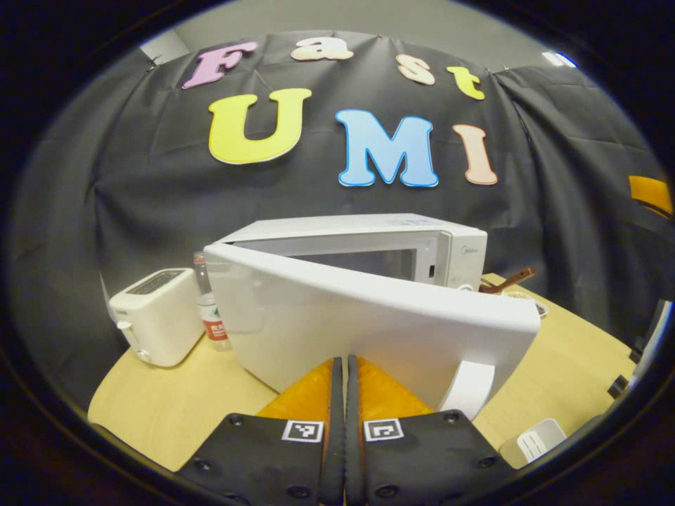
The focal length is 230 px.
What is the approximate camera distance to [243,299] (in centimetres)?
21.3

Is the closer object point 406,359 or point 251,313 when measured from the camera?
point 406,359

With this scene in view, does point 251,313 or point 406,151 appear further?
point 406,151

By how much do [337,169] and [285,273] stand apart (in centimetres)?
57.9

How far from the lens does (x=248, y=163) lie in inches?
23.01

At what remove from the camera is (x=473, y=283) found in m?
0.343

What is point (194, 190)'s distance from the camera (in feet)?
1.843

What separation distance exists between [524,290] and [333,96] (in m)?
1.010

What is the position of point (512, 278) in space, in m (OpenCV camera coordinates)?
(0.375, 0.061, 0.375)

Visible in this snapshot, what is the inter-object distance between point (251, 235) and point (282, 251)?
0.054 metres

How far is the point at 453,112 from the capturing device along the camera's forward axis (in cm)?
68.2

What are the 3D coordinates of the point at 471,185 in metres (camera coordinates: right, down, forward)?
(0.514, -0.298, 0.722)

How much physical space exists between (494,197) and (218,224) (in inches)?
40.42

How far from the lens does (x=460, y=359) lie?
0.318 ft

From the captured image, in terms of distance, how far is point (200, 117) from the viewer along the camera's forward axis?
1.710 ft

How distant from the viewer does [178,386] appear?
0.272 m
